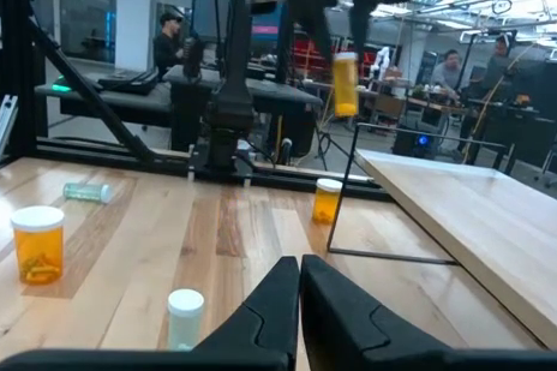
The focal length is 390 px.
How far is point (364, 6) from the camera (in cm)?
38.5
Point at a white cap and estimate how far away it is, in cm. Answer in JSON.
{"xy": [40, 217], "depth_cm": 36.3}
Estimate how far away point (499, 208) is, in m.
0.349
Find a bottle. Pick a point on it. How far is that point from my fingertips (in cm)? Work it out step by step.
Where the fingertips would meet: at (300, 271), depth ≈ 10.9 cm
Bottle: at (78, 191), depth ≈ 57.8 cm
Forward = object depth − fingertip depth = 57.8 − 10.9 = 46.9 cm
Right of the fingertips ≈ -28.8 cm
Down from the fingertips ≈ -4.0 cm
Straight-line distance = √(forward² + right² + down²) = √(46.9² + (-28.8)² + (-4.0)²) = 55.2 cm
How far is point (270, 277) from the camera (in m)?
0.088
